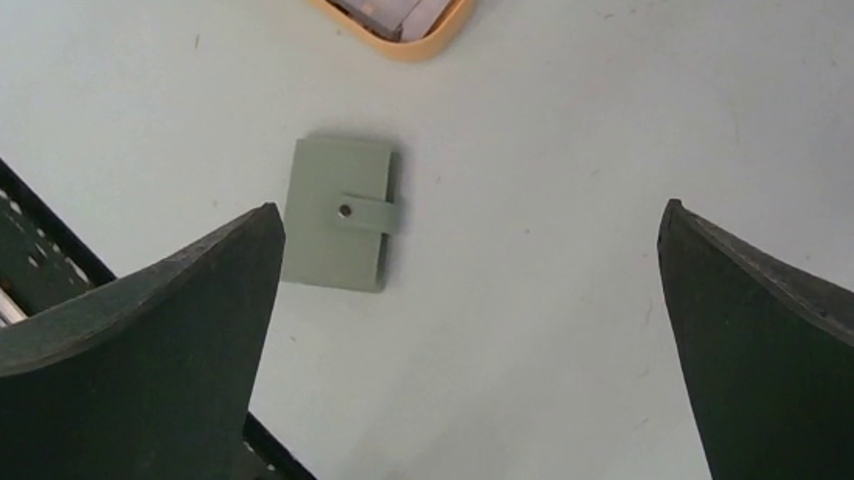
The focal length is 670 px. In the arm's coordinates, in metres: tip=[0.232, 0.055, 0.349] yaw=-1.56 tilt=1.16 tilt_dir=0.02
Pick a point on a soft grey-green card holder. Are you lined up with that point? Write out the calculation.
Soft grey-green card holder: pixel (340, 215)
Spot straight below the gripper: (483, 294)
Gap right in the picture ≈ -0.100 m
Gap up in the picture ≈ 0.054 m
Picture right, in the arm's axes = (cos(yaw), sin(yaw)) = (cos(-1.56), sin(-1.56)) = (0.011, -1.000)
Picture up, in the arm's axes = (-sin(yaw), cos(yaw)) = (1.000, 0.011)
Move = gap right × picture right + gap up × picture up = -0.100 × (0.011, -1.000) + 0.054 × (1.000, 0.011) = (0.053, 0.101) m
Goal = tip + move = (0.232, 0.055) + (0.053, 0.101) = (0.285, 0.156) m
Distance to move = √(0.053² + 0.101²) = 0.114 m
Lined up (within 0.02 m)? 0.114 ≥ 0.02, so no
